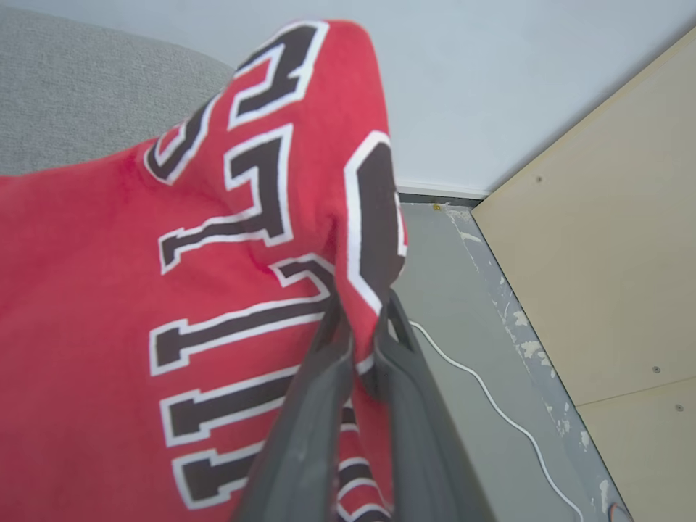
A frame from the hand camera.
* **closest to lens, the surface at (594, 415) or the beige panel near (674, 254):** The beige panel near (674, 254)
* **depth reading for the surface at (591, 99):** 686 millimeters
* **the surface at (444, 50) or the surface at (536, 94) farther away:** The surface at (536, 94)
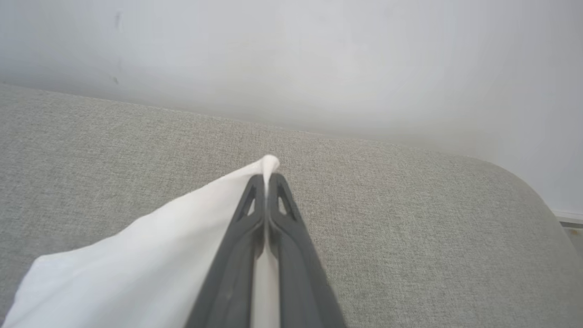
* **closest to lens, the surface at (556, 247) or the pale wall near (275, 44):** The surface at (556, 247)
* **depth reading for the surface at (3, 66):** 293 millimeters
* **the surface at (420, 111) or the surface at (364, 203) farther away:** The surface at (420, 111)
